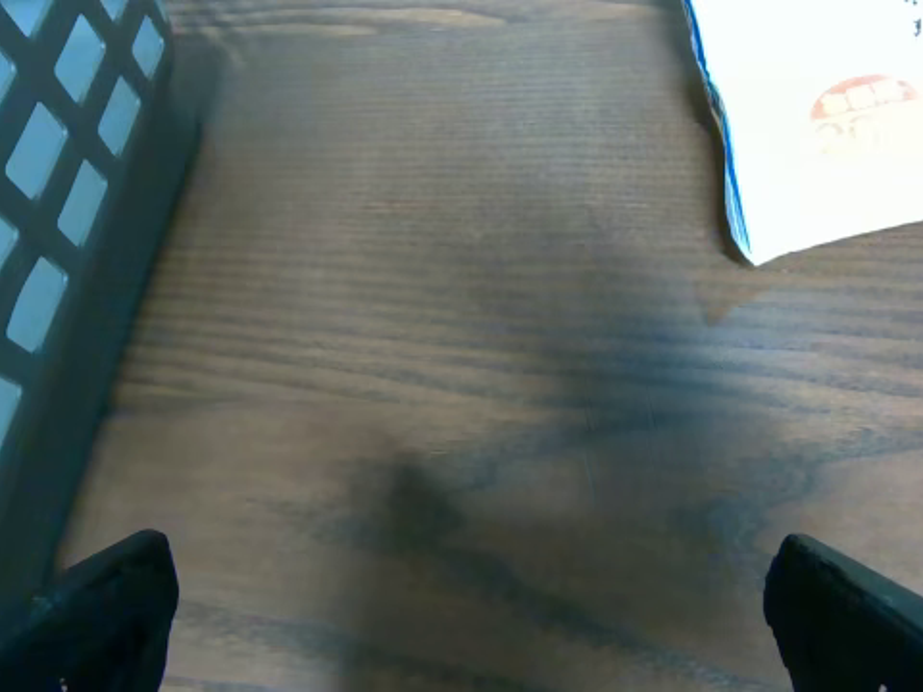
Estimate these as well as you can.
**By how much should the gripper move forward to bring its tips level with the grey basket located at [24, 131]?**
Approximately 0.099 metres

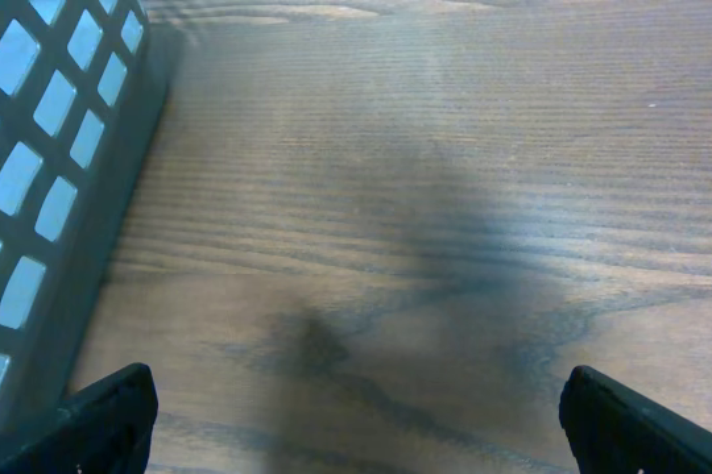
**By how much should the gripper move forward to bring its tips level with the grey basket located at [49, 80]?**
Approximately 0.102 metres

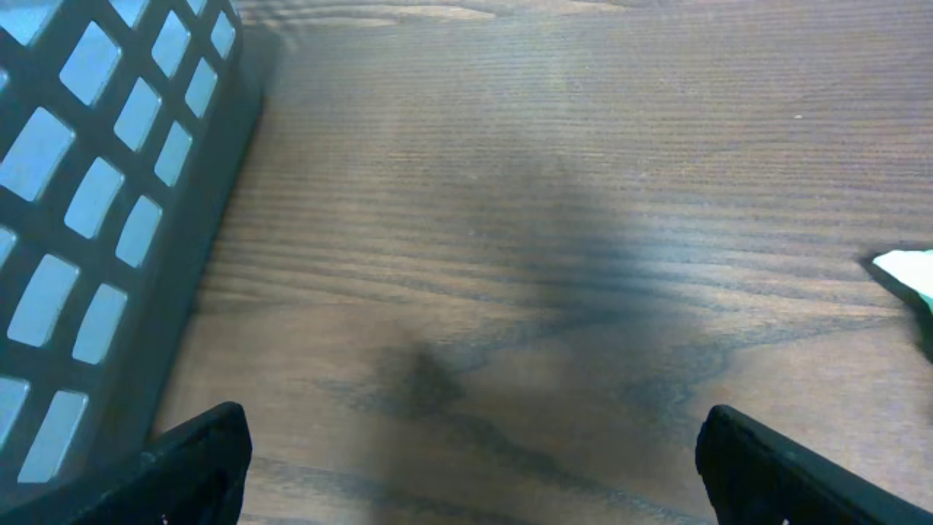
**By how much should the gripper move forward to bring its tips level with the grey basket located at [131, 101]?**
Approximately 0.101 metres

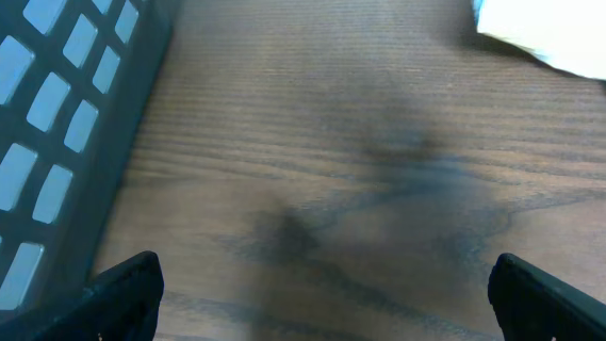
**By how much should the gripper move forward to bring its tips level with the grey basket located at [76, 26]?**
Approximately 0.101 metres

